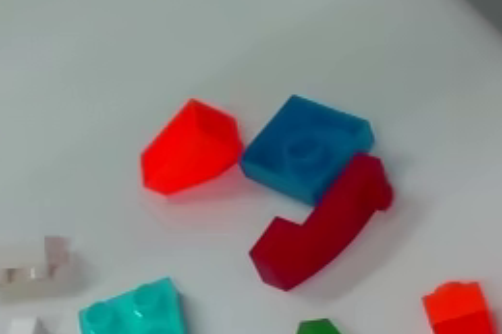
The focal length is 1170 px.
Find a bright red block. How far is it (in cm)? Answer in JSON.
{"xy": [456, 307], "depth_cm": 31.7}
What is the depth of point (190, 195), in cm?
40.1
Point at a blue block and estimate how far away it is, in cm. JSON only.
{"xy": [306, 143], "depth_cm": 38.1}
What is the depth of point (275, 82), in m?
0.42
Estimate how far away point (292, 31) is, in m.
0.44
